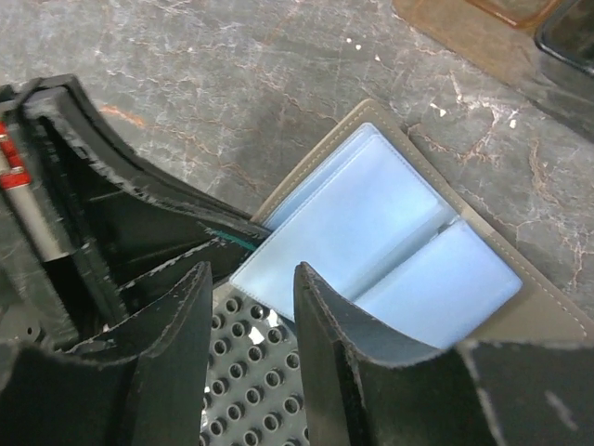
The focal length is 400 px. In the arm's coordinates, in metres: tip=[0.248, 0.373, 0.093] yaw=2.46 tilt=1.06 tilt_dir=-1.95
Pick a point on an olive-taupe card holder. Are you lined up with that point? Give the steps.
Olive-taupe card holder: at (538, 315)
Where the gripper would land if it went straight down: (326, 267)
Gap right in the image ≈ 0.098 m
Gap up in the image ≈ -0.021 m
Image right, in the arm's axes = (cos(yaw), sin(yaw)) = (cos(2.46), sin(2.46)) = (-0.777, 0.630)
Image up, in the arm's axes = (-sin(yaw), cos(yaw)) = (-0.630, -0.777)
Move = gap right * image right + gap up * image up = 0.098 * (-0.777, 0.630) + (-0.021) * (-0.630, -0.777) = (-0.063, 0.078) m
Goal = tip + move = (0.248, 0.373) + (-0.063, 0.078) = (0.185, 0.451) m
Length of the move = sqrt((-0.063)^2 + 0.078^2) = 0.100 m
Lined up (within 0.02 m)? 0.100 >= 0.02, so no
